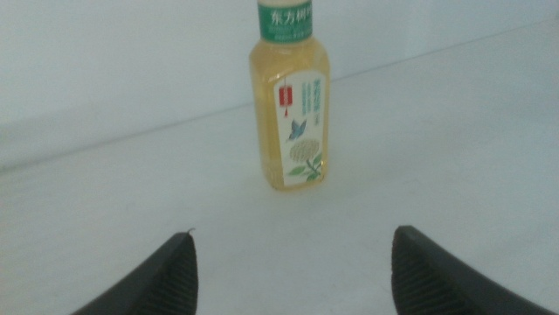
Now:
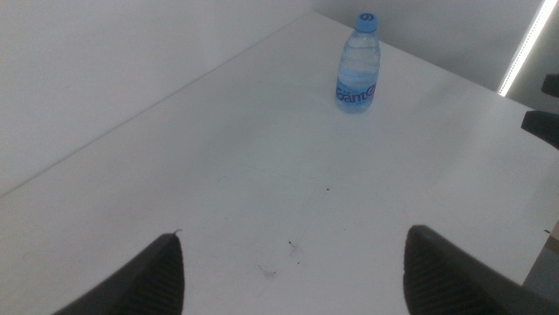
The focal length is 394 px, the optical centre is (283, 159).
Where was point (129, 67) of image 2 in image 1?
[316, 14]
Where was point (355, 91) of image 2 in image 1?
out of view
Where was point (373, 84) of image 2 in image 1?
out of view
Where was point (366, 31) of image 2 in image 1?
out of view
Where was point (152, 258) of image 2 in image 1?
on the gripper
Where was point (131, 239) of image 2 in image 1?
[261, 220]
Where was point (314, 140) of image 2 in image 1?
out of view
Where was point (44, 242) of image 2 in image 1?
[154, 192]
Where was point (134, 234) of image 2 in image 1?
[266, 215]
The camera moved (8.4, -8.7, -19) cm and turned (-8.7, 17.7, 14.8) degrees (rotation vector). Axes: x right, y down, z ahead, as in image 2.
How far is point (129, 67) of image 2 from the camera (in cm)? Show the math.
In image 1: (316, 14)
Lens distortion: small
Without the rotation = (316, 14) rotated by (8.7, -17.7, -14.8) degrees = (140, -53)
Disparity in y = -53 − 67 = -120 px
Pixels from centre = -53 − 159 = -212 px
Depth = (focal length × move down − pixels from centre × move ahead) / disparity = (394 × (-8.7) − (-212) × (-19)) / (-120) = (-3427.8 − 4028) / (-120) = -7455.8 / (-120) = 62.1 cm
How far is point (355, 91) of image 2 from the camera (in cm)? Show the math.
In image 1: out of view, so can't triangulate
Depth ≈ 63.0 cm
